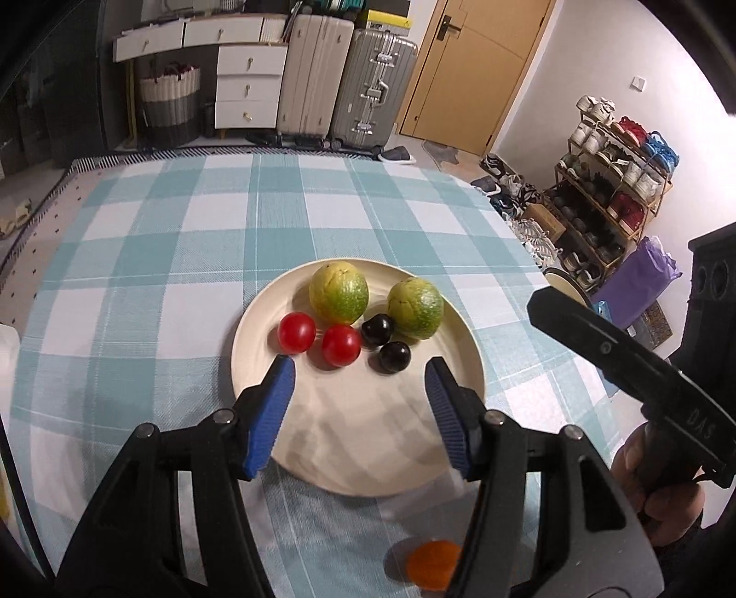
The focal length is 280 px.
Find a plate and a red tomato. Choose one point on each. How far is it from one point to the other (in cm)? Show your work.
Plate: at (359, 430), depth ≈ 21.5 cm
Red tomato: at (297, 330), depth ≈ 22.9 cm
Difference in the image plane ≈ 9.7 cm
Depth difference = 22.9 - 21.5 = 1.4 cm
Total distance = sqrt(difference in the image plane^2 + depth difference^2) = sqrt(9.7^2 + 1.4^2) = 9.8 cm
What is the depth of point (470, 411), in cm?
8.1
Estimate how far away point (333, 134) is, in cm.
154.9
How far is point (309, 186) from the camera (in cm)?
42.4
